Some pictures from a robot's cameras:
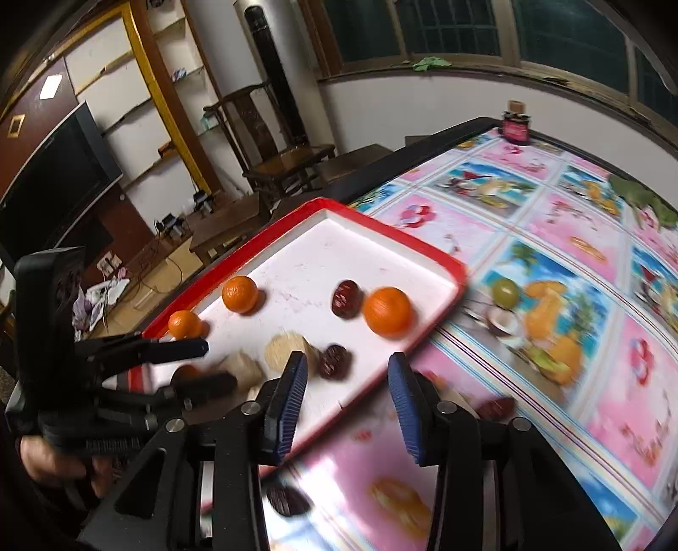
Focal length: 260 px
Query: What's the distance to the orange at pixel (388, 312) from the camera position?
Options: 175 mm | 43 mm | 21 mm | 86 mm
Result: 175 mm
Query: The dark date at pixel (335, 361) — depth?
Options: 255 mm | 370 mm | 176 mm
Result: 176 mm
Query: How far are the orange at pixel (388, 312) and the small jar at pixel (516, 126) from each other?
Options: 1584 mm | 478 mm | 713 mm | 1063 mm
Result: 478 mm
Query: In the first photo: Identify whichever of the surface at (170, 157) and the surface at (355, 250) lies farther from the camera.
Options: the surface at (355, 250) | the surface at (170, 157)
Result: the surface at (170, 157)
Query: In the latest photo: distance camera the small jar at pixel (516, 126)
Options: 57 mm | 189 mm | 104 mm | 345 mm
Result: 345 mm
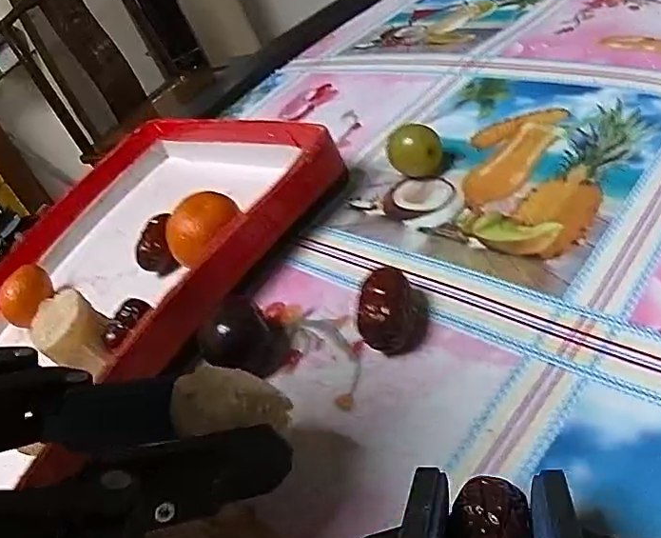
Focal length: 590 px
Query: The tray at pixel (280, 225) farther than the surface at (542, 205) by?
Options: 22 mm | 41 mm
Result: 41 mm
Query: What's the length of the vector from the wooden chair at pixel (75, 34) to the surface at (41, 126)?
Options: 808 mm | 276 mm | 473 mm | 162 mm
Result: 473 mm
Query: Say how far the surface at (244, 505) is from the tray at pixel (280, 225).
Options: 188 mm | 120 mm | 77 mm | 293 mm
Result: 120 mm
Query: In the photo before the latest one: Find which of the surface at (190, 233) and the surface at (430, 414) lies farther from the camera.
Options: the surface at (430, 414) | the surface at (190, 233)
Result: the surface at (190, 233)
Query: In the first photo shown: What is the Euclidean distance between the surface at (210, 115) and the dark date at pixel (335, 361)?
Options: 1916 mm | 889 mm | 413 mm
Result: 1916 mm
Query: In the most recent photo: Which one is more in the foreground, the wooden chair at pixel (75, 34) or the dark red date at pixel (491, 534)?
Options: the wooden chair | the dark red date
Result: the dark red date
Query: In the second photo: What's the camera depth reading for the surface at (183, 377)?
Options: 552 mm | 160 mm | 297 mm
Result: 160 mm
